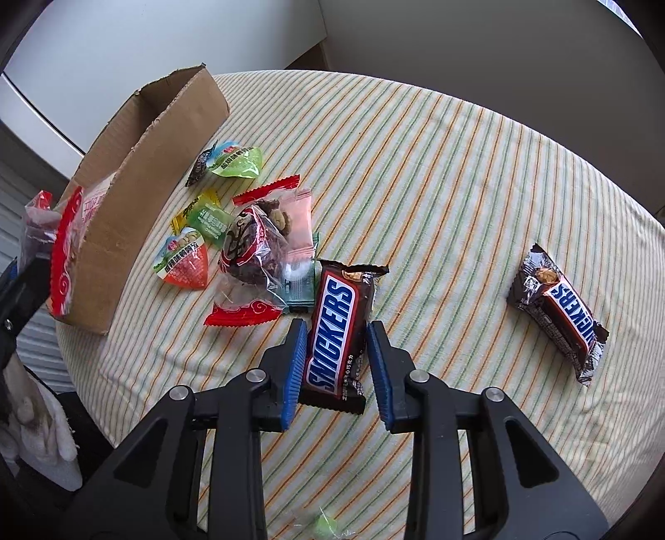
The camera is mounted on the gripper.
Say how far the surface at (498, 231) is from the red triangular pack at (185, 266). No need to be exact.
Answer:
197 mm
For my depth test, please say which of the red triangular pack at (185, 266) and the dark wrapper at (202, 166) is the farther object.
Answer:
the dark wrapper
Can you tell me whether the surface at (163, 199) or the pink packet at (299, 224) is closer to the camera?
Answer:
the pink packet at (299, 224)
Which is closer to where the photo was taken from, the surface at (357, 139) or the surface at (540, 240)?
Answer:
the surface at (540, 240)
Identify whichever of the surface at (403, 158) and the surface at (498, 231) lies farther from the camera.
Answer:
the surface at (403, 158)
